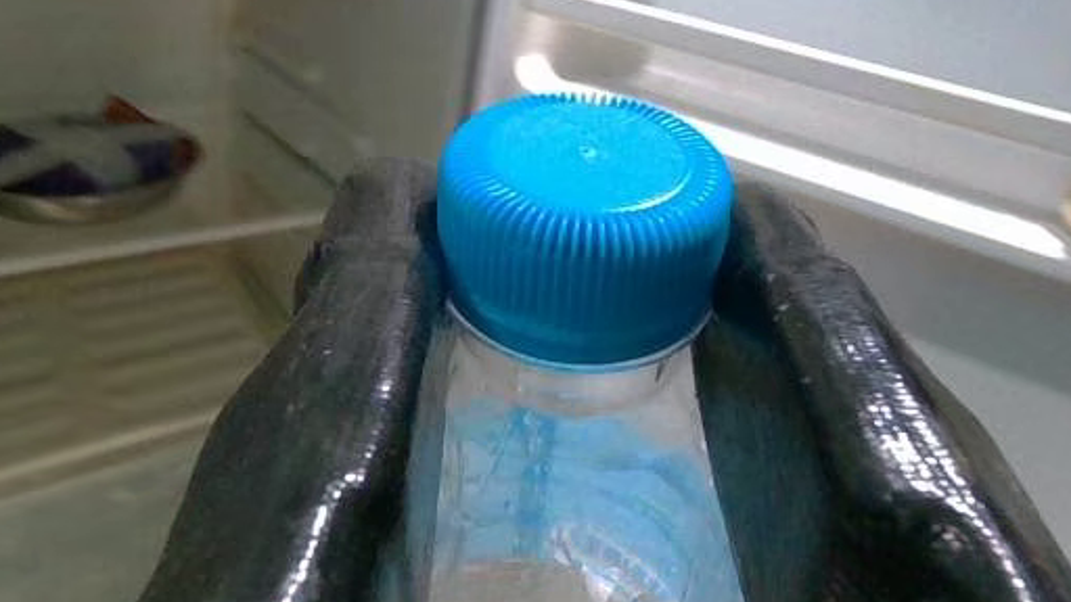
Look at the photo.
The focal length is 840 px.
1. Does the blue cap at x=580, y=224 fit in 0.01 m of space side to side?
no
